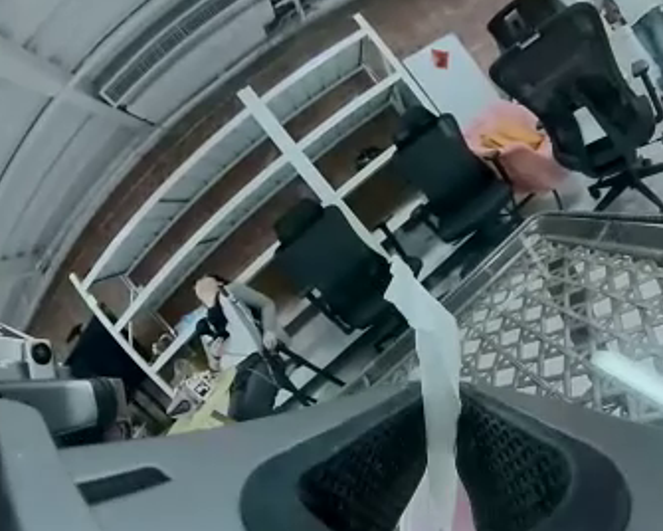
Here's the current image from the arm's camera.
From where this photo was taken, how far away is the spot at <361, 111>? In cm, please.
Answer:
Estimated at 226cm.
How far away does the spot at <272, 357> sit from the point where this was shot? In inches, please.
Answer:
About 71in from the camera.
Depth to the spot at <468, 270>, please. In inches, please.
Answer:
It's roughly 75in from the lens.
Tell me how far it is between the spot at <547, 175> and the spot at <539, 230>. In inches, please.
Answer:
~54in
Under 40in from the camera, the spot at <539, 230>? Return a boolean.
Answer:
True
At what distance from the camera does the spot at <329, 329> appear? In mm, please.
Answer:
About 2597mm from the camera.
